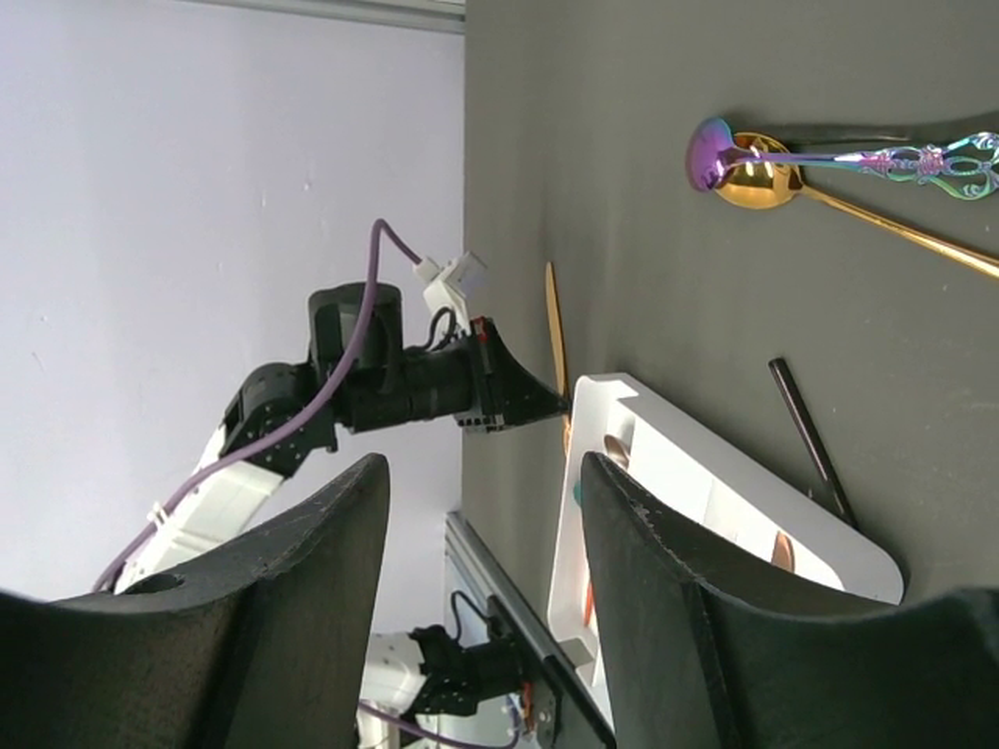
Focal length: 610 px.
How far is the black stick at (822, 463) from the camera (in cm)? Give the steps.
Real span ~ 9.6 cm
Endpoints: (775, 358), (851, 526)
Span in pixels = sqrt((851 - 775)**2 + (526 - 358)**2) = 184 px
Depth = focal length * real span / span in pixels = 610 * 9.6 / 184 = 31.8 cm
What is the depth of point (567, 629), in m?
0.589
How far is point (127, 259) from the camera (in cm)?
74.4
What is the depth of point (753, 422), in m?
0.365
